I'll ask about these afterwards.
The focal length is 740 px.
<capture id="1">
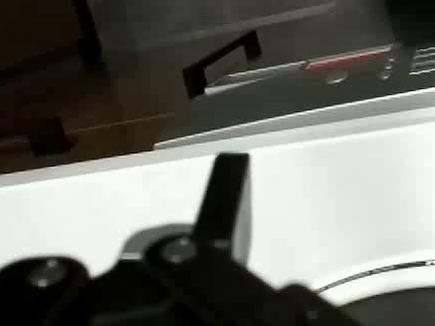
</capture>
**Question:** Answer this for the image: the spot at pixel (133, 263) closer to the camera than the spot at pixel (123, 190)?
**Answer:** yep

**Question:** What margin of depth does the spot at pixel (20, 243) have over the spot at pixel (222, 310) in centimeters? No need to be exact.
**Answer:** 50 cm

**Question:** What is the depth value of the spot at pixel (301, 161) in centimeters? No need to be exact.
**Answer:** 49 cm

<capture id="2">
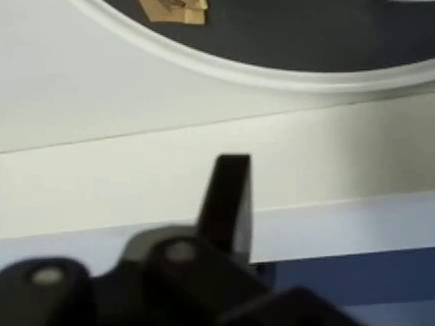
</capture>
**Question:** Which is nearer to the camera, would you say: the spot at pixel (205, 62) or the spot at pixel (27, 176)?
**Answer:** the spot at pixel (205, 62)

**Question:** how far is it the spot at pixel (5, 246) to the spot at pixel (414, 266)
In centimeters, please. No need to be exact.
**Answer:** 40 cm

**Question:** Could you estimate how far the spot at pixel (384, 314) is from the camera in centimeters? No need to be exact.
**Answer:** 71 cm

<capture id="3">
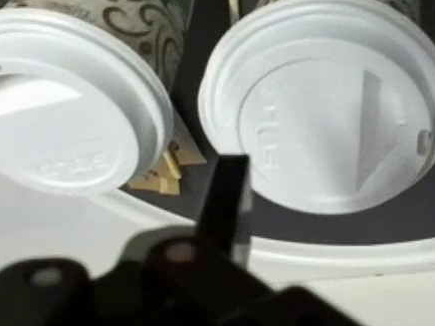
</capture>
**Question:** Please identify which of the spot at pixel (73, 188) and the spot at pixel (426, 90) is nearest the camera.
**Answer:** the spot at pixel (426, 90)

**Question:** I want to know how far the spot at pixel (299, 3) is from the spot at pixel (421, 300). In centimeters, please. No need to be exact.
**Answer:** 38 cm

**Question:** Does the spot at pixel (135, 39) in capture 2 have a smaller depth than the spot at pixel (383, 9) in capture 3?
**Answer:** nope

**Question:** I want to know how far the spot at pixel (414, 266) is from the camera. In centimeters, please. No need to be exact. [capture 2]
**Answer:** 72 cm

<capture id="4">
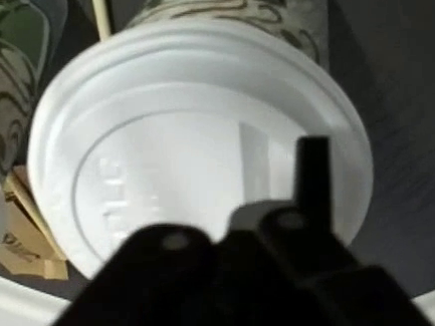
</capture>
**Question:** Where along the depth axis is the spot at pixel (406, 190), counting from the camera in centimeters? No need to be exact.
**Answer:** 36 cm

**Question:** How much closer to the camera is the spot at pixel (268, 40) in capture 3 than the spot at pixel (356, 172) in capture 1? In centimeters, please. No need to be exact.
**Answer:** 23 cm

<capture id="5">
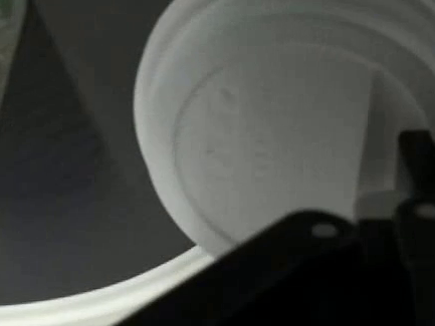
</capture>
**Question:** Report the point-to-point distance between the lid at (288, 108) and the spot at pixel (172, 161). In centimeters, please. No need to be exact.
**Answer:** 3 cm

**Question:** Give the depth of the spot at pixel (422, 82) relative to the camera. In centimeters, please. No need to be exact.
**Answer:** 16 cm

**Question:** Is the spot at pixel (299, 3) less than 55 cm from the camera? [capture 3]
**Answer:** yep

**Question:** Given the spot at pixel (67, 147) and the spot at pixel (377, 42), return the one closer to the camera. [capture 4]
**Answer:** the spot at pixel (67, 147)

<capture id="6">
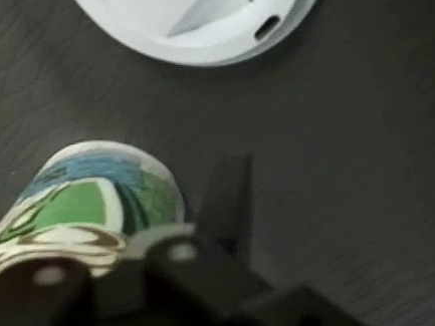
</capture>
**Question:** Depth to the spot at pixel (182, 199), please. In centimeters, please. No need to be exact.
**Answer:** 30 cm

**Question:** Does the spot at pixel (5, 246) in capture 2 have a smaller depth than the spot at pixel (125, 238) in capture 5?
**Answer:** nope

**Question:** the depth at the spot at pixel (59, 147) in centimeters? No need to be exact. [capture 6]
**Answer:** 30 cm

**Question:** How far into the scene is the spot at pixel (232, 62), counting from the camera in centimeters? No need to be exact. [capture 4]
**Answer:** 17 cm

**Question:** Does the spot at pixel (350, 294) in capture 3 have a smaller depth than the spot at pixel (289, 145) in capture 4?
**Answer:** nope

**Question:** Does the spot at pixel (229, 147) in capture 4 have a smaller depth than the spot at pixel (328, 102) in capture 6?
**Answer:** yep

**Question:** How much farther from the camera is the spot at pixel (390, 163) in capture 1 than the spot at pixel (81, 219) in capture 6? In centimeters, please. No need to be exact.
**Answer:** 22 cm

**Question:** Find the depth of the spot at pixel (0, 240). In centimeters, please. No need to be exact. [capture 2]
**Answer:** 75 cm

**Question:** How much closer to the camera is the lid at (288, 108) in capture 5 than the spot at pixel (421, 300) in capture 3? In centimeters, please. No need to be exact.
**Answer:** 40 cm

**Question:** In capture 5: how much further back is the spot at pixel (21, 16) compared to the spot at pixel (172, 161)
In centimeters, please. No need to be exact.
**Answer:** 14 cm

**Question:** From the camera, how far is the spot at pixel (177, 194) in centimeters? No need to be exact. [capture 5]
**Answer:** 18 cm

